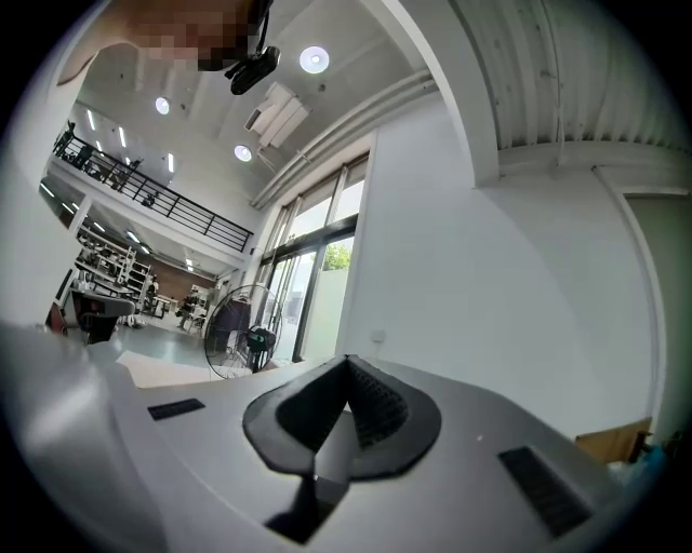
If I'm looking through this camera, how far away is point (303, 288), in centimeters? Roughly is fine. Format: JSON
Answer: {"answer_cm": 255}
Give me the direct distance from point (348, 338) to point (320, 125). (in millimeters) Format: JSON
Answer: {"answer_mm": 4305}
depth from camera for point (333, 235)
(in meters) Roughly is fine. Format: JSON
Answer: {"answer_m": 2.45}
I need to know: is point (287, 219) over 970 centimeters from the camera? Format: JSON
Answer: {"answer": false}
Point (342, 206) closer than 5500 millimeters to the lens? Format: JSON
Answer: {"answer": true}
